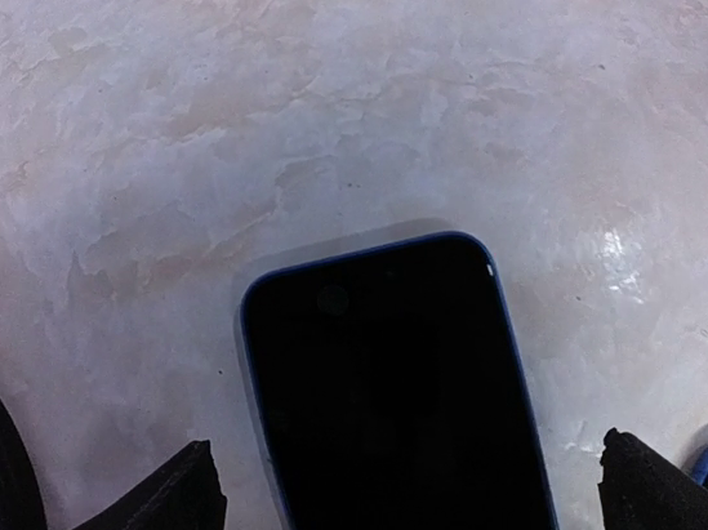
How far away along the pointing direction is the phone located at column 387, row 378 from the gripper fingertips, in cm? Roughly 2.7 cm.
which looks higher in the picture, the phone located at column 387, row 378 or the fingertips The phone located at column 387, row 378.
